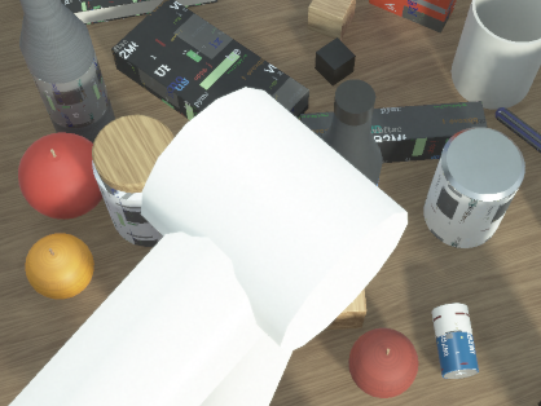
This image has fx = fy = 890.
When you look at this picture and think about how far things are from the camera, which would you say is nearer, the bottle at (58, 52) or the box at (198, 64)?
bottle
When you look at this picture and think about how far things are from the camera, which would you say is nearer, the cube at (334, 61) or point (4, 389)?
point (4, 389)
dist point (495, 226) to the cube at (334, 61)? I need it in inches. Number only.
9.4
